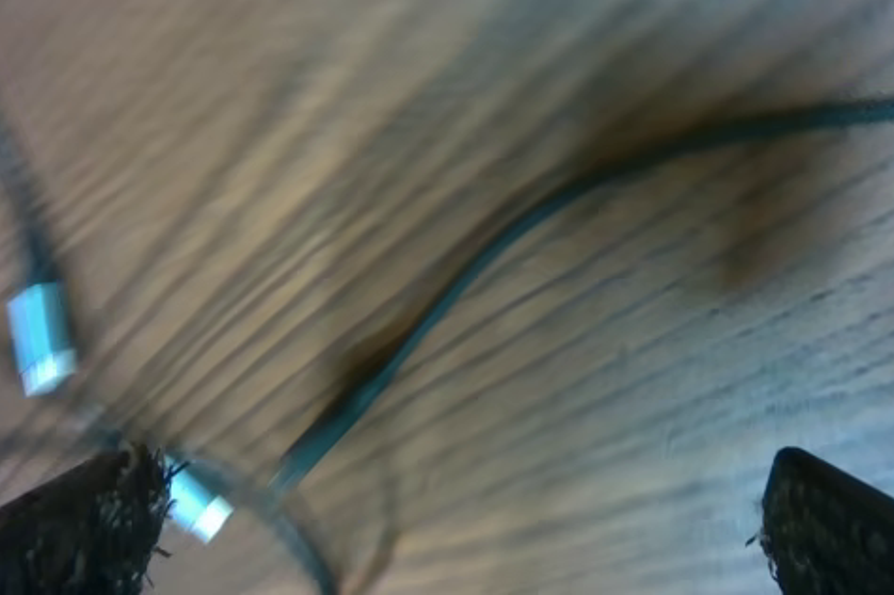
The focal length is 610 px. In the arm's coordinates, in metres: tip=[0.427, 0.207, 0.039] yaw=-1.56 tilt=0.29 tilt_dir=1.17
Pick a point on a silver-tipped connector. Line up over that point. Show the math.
Silver-tipped connector: at (46, 351)
Where the gripper would land: (532, 337)
Gap right in the picture ≈ -0.148 m
Gap up in the picture ≈ -0.022 m
Picture right, in the arm's axes = (cos(yaw), sin(yaw)) = (cos(-1.56), sin(-1.56)) = (0.011, -1.000)
Picture up, in the arm's axes = (-sin(yaw), cos(yaw)) = (1.000, 0.011)
Move = gap right × picture right + gap up × picture up = -0.148 × (0.011, -1.000) + (-0.022) × (1.000, 0.011) = (-0.024, 0.148) m
Target = tip + move = (0.427, 0.207) + (-0.024, 0.148) = (0.403, 0.355) m
Length of the move = √((-0.024)² + 0.148²) = 0.150 m
Lined up before the move (within 0.02 m)? 0.150 ≥ 0.02, so no
